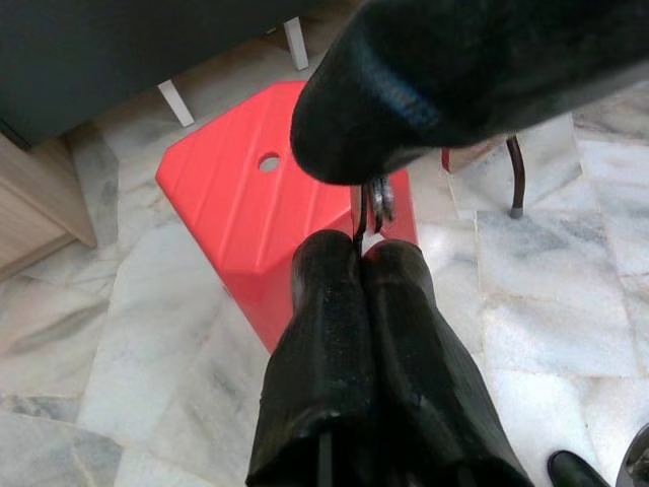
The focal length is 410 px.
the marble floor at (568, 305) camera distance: 0.826 meters
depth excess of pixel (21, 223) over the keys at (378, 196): 0.852 meters
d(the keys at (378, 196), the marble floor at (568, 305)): 0.898 meters
